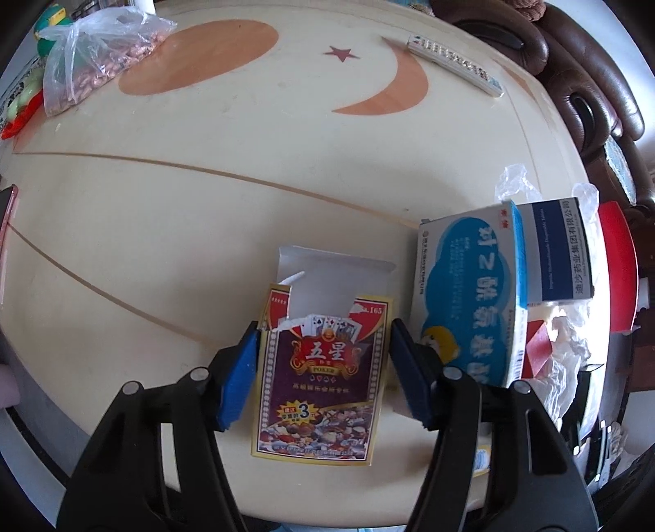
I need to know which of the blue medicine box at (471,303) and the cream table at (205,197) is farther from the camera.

the cream table

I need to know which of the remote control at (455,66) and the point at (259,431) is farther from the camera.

the remote control at (455,66)

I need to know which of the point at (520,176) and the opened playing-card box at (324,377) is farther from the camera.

the point at (520,176)

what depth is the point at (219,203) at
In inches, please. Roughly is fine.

5 in

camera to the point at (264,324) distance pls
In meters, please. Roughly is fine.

0.11 m

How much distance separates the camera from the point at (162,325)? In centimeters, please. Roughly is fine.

12 cm

